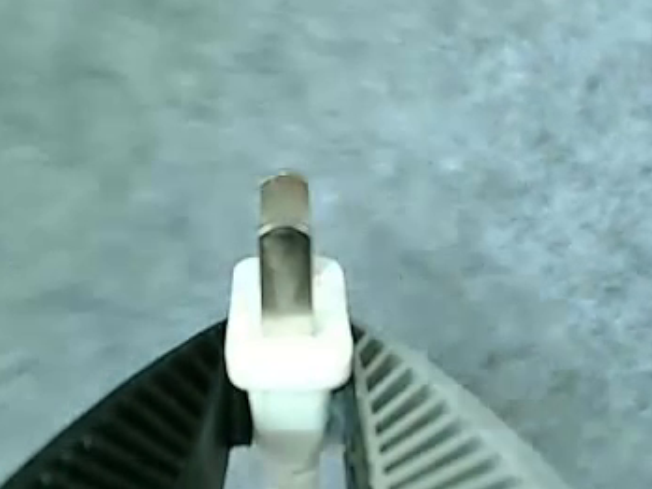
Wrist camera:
Input: How far off is the surface at [439, 25] from whoever took this picture, in millimetres? Just the number.
Output: 128
Input: At what distance from the camera does the surface at [45, 239] appear, in millimetres? Just the number.
Output: 157
Input: Next, the distance between the surface at [77, 316] and the surface at [208, 232]. I need it in millimetres. Just the number.
Output: 34
Input: distance from the surface at [45, 239] to the surface at [288, 71], in millimetres? Just the number.
Output: 58
Input: How far from the camera would you say the surface at [81, 249] is, in millimetres? Just the number.
Output: 156
Input: How far from the camera would you say the surface at [288, 71] is, in millimetres? Just the number.
Output: 135
Input: Depth of the surface at [208, 232] from the viewer, in millimetres? Just the number.
Output: 150
